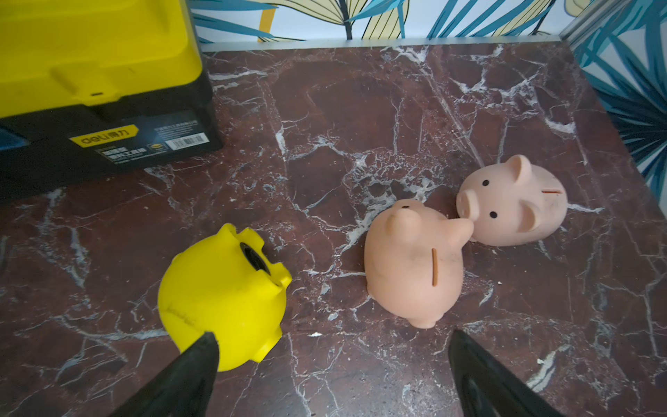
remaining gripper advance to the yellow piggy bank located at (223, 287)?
7.9 centimetres.
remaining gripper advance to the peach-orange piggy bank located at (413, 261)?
11.1 centimetres.
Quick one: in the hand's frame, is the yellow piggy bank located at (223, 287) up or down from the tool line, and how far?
Down 5.1 centimetres.
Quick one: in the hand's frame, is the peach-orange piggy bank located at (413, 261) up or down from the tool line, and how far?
Down 5.2 centimetres.
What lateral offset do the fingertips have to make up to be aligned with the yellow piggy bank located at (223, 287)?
Left 8.8 centimetres.
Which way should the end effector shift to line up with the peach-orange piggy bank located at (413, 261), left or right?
Right.
